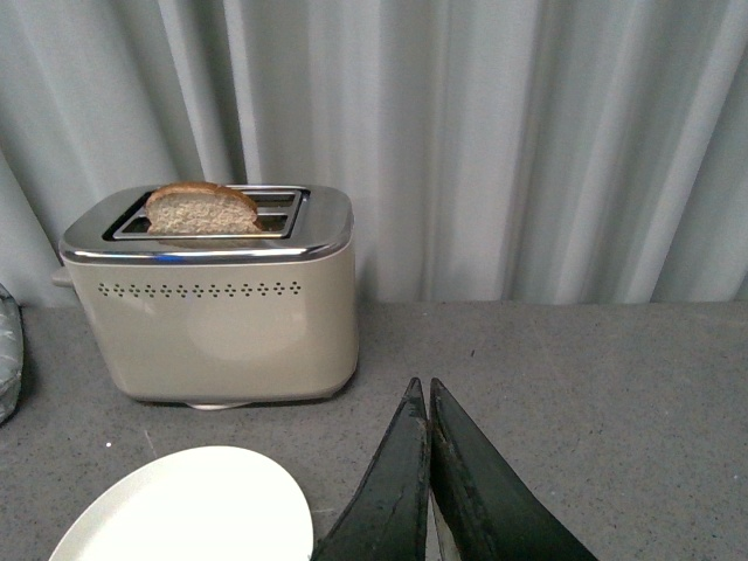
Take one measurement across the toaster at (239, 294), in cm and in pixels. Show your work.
Actual size ~ 23.9 cm
Edge pixels: (81, 302), (354, 289)
Size in pixels = sqrt((354 - 81)**2 + (302 - 289)**2) = 273 px
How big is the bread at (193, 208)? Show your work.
Actual size ~ 9.2 cm
Edge pixels: (145, 208), (256, 208)
Size in pixels = 256 - 145 = 111 px
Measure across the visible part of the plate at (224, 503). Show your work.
Actual size ~ 16.6 cm
Edge pixels: (94, 503), (305, 503)
Size in pixels = 305 - 94 = 211 px
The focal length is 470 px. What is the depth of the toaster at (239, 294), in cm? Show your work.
Distance = focal length * actual size / size in pixels = 470 * 23.9 / 273 = 41.1 cm
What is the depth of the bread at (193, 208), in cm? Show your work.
Distance = focal length * actual size / size in pixels = 470 * 9.2 / 111 = 39.0 cm
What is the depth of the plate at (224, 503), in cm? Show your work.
Distance = focal length * actual size / size in pixels = 470 * 16.6 / 211 = 37.0 cm
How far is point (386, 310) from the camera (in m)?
0.633
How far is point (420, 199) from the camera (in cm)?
59.9
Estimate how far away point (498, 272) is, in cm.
62.3
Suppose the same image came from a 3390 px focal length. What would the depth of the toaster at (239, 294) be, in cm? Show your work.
Distance = focal length * actual size / size in pixels = 3390 * 23.9 / 273 = 296.8 cm
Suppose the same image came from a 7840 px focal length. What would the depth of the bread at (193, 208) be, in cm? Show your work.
Distance = focal length * actual size / size in pixels = 7840 * 9.2 / 111 = 649.8 cm
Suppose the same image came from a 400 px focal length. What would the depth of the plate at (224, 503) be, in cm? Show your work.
Distance = focal length * actual size / size in pixels = 400 * 16.6 / 211 = 31.5 cm
